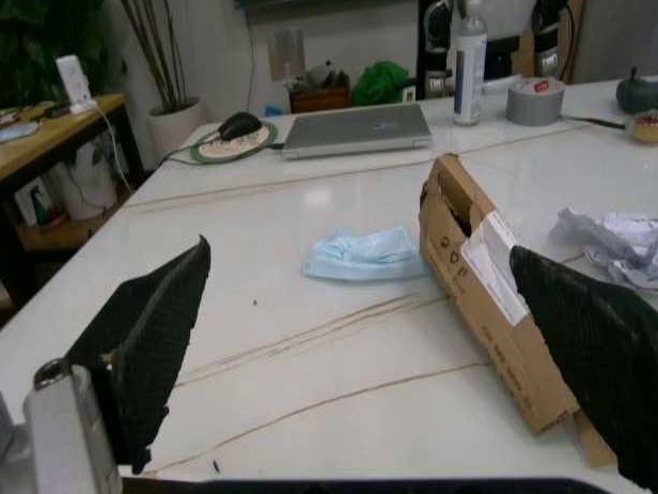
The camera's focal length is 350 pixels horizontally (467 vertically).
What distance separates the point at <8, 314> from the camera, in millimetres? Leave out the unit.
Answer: 1755
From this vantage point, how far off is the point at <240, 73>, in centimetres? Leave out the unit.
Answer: 250.3
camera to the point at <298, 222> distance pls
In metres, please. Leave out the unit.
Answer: 0.553
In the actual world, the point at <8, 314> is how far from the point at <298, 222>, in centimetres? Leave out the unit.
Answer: 204.4
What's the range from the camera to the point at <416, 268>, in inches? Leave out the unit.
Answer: 16.9
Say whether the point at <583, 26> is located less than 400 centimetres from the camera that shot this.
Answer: Yes.
